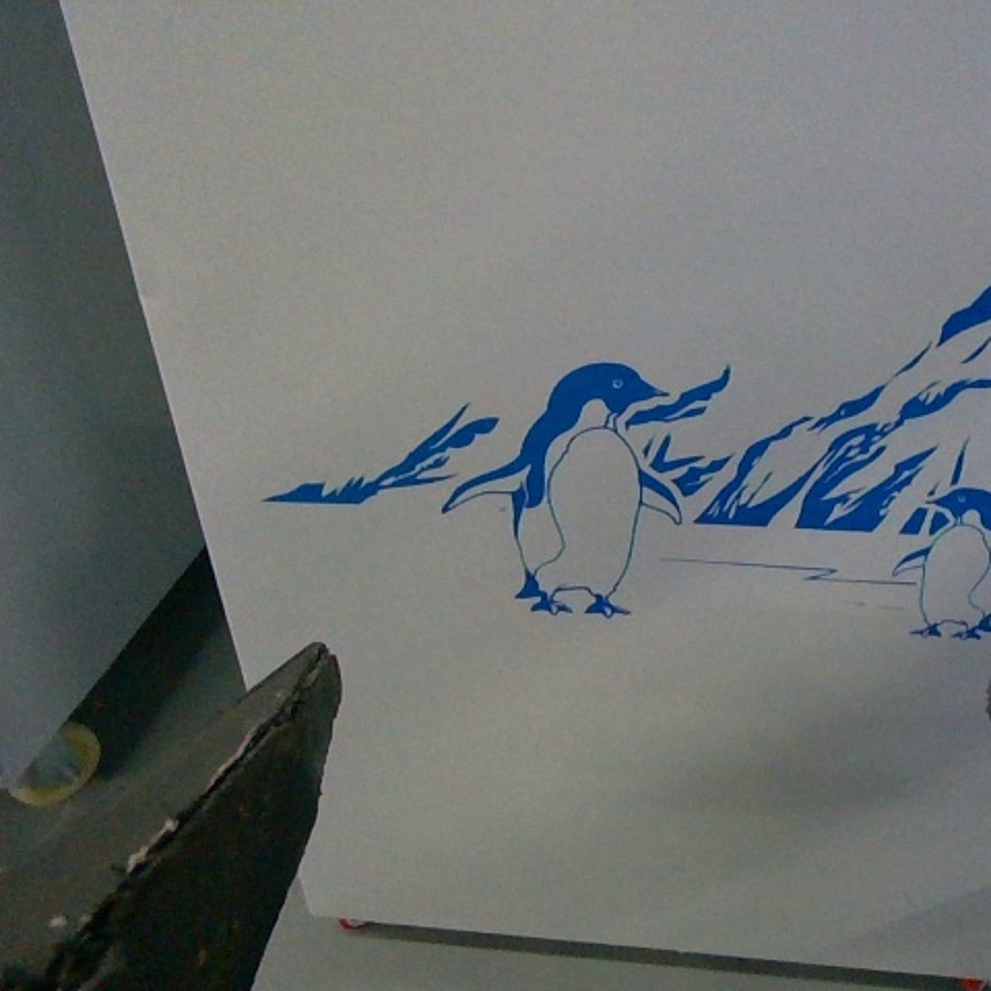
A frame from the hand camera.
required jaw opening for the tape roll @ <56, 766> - 45 mm.
